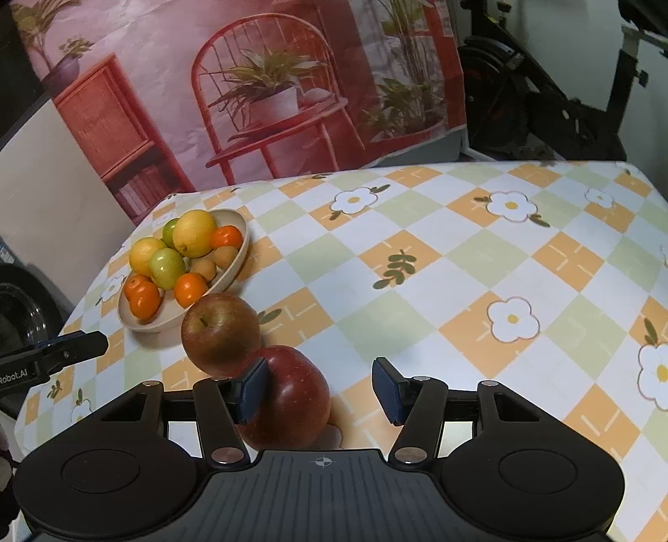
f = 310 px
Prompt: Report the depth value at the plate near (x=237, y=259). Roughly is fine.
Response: 31 centimetres

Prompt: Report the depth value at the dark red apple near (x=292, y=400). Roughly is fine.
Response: 13 centimetres

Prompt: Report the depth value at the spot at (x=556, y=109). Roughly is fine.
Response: 67 centimetres

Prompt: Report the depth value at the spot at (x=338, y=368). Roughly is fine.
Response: 22 centimetres

